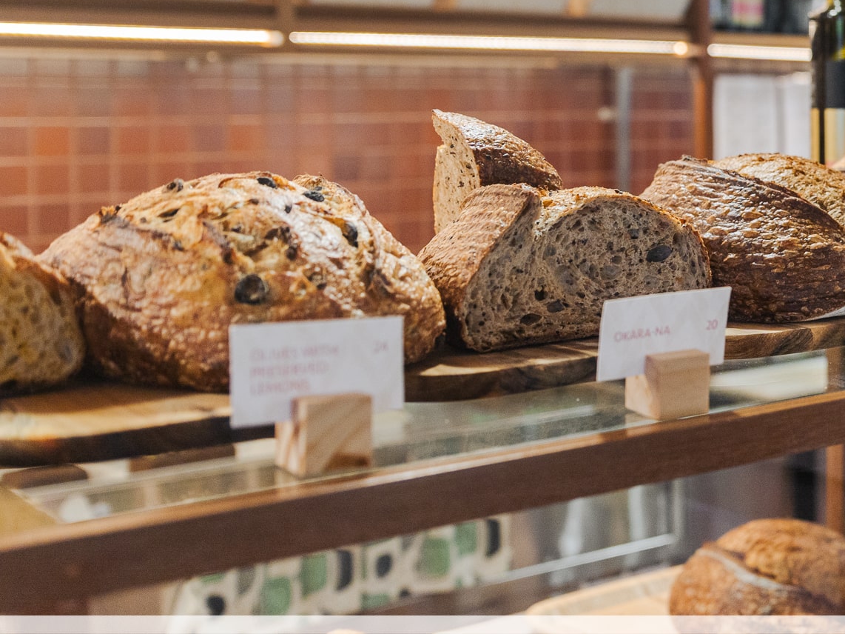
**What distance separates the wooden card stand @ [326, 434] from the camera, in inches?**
The estimated depth of the wooden card stand @ [326, 434] from the camera is 34.5 in.

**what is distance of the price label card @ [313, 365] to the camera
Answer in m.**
The price label card @ [313, 365] sits 0.869 m from the camera.

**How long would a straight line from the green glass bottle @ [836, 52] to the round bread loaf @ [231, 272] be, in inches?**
The estimated distance from the round bread loaf @ [231, 272] to the green glass bottle @ [836, 52] is 33.6 in.

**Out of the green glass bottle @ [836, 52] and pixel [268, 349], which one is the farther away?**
Of the pair the green glass bottle @ [836, 52] and pixel [268, 349], the one farther out is the green glass bottle @ [836, 52].

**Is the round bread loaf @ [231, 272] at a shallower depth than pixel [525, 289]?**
yes

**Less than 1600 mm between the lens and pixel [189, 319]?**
yes

